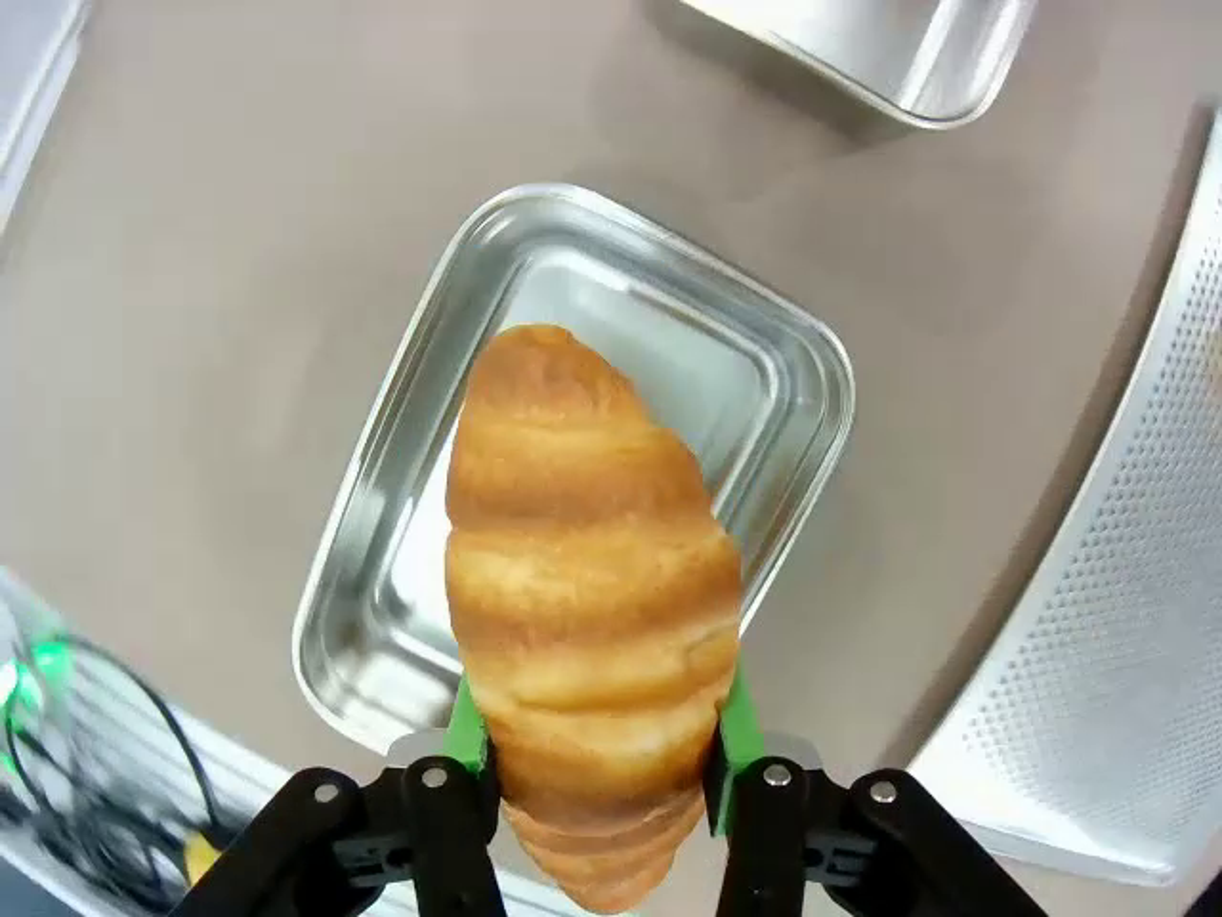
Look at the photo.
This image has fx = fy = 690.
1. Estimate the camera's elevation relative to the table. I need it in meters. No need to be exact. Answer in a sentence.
The lens's height over the table is 0.25 m.
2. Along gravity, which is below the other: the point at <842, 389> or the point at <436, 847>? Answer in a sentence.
Of the point at <842, 389> and the point at <436, 847>, the point at <842, 389> is lower.
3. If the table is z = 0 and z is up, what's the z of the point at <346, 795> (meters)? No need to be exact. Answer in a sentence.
Relative to the table, the height of the point at <346, 795> is 0.17 m.
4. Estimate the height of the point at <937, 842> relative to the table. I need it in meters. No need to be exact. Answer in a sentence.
The point at <937, 842> is 0.18 m above the table.
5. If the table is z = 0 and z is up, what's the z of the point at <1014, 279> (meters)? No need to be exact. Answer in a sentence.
The point at <1014, 279> is 0.00 m above the table.
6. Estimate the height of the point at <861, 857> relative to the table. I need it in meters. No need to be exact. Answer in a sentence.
The point at <861, 857> is 0.17 m above the table.
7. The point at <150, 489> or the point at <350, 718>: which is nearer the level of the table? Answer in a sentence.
The one that's lower is the point at <150, 489>.
